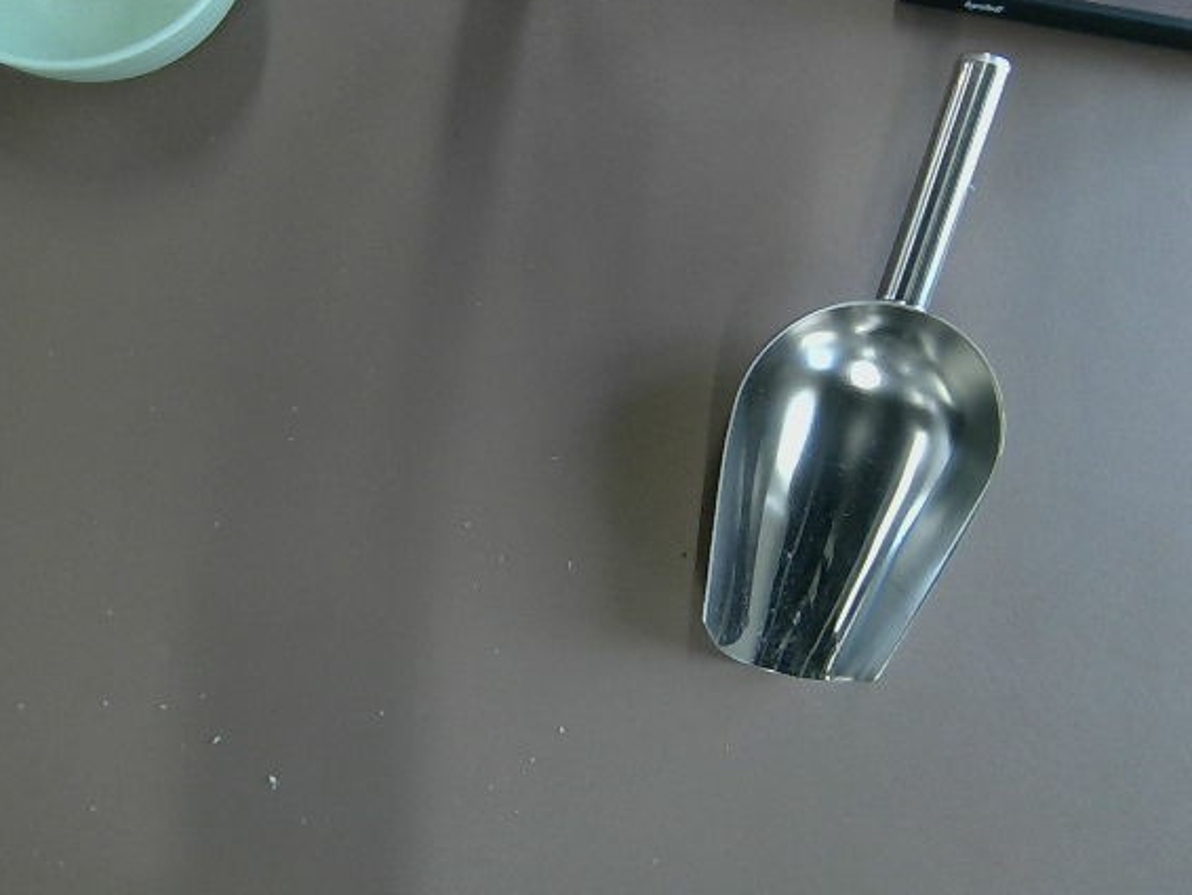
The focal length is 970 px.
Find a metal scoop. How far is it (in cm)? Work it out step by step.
Location: (866, 426)
Edge pixels: (789, 326), (1001, 411)
Size in pixels = sqrt((1001 - 789)^2 + (411 - 326)^2) = 228 px
True size ≈ 8.1 cm
Depth = focal length * true size / size in pixels = 970 * 8.1 / 228 = 34.5 cm
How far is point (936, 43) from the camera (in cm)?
40.3
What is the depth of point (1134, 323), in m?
0.395
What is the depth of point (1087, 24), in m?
0.398
